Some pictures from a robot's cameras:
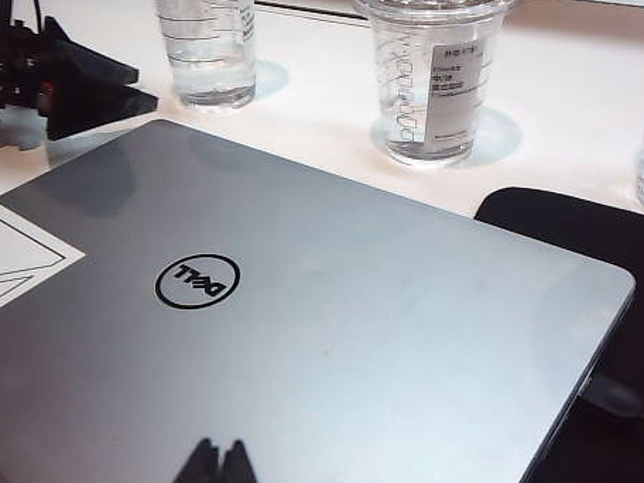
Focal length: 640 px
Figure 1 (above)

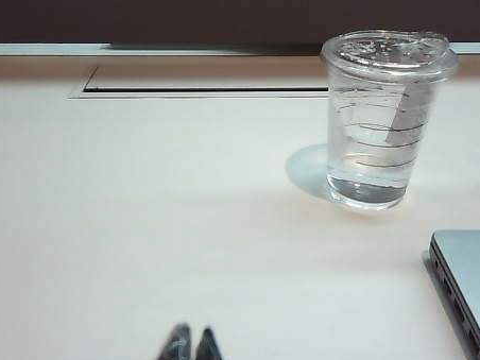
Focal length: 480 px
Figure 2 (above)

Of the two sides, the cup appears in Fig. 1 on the right.
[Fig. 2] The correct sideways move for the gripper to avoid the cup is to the left.
